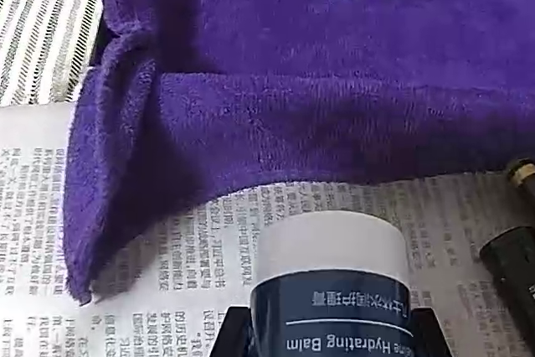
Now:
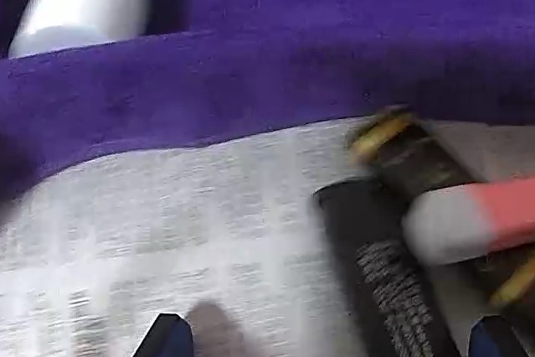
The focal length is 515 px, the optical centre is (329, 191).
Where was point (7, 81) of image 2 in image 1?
[210, 96]
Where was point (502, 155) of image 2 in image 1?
out of view
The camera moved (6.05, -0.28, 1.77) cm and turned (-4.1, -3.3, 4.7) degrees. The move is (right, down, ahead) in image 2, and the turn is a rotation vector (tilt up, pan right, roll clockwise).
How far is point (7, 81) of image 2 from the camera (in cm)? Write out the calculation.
Match in image 1: (210, 96)
Lens distortion: too large to triangulate
Depth: about 11.4 cm
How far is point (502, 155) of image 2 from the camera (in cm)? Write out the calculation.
Match in image 1: out of view, so can't triangulate
Depth: about 15.5 cm
